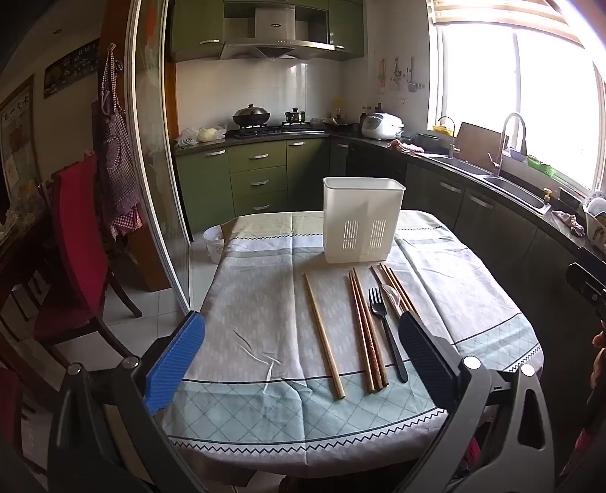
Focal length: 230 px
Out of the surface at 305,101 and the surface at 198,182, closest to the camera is the surface at 198,182.
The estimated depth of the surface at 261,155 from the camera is 1.71 metres.
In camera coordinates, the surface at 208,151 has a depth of 1.52 metres.
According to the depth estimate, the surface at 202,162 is 1.55 metres from the camera.
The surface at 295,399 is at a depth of 0.24 metres.
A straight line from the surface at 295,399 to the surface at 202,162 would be 1.71 metres long.
